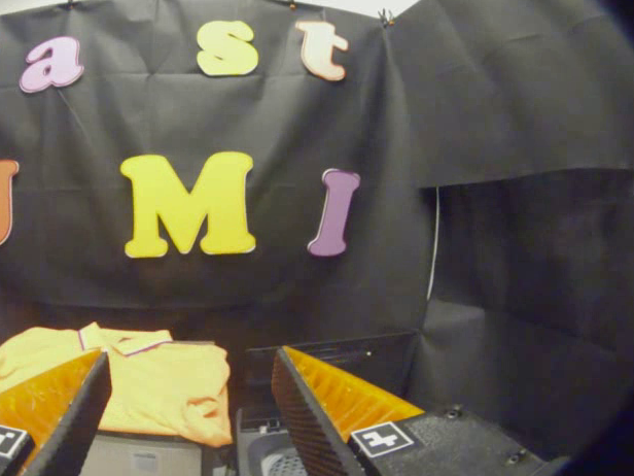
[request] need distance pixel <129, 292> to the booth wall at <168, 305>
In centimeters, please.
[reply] 12.5 centimeters or so.
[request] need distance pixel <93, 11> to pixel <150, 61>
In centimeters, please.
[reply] 31.3 centimeters or so.
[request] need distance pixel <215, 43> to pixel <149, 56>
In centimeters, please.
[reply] 19.9 centimeters or so.
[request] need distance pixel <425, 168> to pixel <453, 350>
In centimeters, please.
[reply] 63.6 centimeters or so.
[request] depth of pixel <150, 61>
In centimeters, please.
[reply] 71.8 centimeters or so.
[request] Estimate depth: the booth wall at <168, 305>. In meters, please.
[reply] The depth is 0.879 meters.
